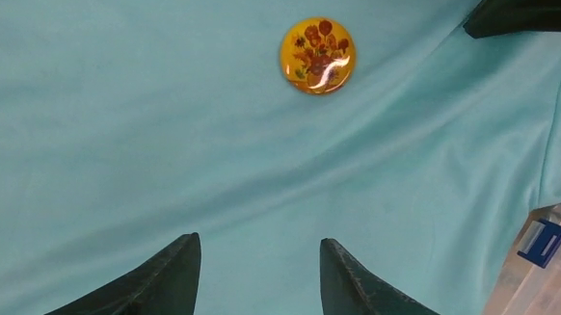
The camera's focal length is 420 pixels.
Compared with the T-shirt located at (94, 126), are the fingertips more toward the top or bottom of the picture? Bottom.
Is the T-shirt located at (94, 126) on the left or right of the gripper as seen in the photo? Left.
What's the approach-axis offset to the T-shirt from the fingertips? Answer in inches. ~4.1 inches.
